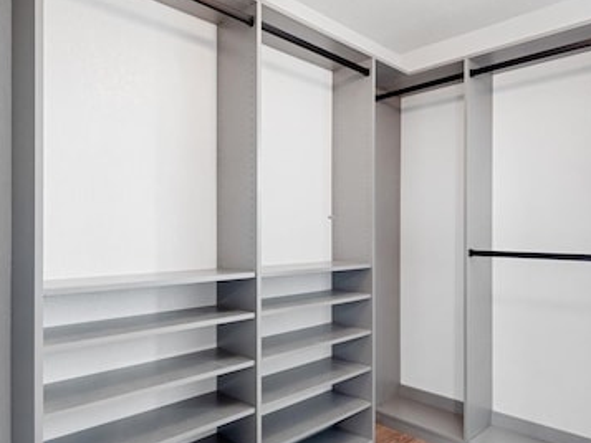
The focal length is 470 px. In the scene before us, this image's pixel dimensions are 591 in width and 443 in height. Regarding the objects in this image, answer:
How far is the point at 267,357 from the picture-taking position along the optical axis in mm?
2279

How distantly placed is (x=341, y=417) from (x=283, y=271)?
0.92 m

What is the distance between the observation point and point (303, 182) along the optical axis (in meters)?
2.90

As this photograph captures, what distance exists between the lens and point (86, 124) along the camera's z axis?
212 centimetres

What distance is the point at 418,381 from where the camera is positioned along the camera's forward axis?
3.27 m

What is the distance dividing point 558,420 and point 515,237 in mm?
1118

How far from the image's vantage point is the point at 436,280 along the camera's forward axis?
125 inches

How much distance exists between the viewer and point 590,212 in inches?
94.6

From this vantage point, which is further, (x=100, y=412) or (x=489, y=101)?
(x=489, y=101)

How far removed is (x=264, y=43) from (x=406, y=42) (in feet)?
4.01

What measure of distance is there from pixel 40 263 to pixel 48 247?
1.31 feet

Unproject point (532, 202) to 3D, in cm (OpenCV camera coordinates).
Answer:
(145, -12, 266)

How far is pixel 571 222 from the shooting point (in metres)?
2.48

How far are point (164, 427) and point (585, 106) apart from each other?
2.67 m

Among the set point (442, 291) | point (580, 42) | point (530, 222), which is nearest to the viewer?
point (580, 42)

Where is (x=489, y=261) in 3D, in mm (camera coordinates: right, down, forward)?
(1239, 259, 2800)

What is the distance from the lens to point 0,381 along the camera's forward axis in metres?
1.83

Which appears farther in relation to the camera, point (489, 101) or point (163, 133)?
point (489, 101)

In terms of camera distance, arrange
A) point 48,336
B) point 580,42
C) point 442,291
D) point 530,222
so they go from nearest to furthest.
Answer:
point 48,336
point 580,42
point 530,222
point 442,291

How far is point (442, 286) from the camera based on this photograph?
3.15 metres

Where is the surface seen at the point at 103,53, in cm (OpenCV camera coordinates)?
(-79, -71, 217)

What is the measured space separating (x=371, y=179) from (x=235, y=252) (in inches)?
36.5
